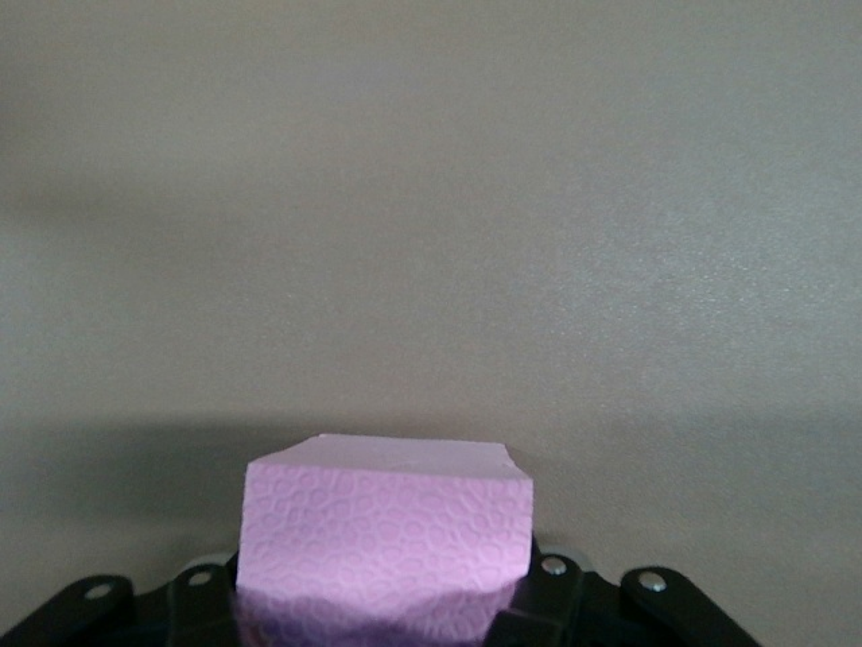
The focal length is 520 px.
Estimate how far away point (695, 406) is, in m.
0.164
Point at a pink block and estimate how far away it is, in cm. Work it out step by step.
Pixel: (381, 542)
Edges: (241, 541), (529, 541)
Size in pixels = 529 - 241 = 288 px
Real size ≈ 5.9 cm
Depth = focal length · real size / size in pixels = 520 · 5.9 / 288 = 10.7 cm
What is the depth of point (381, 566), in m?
0.104
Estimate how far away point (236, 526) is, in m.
0.175
